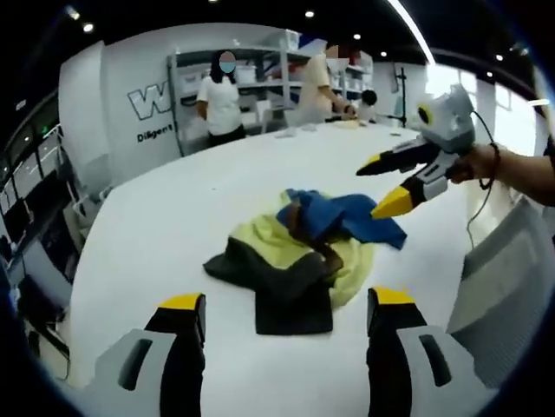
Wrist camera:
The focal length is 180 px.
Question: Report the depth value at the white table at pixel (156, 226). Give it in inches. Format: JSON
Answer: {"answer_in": 14}

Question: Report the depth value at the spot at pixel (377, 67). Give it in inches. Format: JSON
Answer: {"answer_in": 144}

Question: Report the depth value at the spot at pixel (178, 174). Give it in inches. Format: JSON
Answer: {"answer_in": 26}

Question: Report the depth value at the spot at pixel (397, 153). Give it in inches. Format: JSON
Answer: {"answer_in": 8}

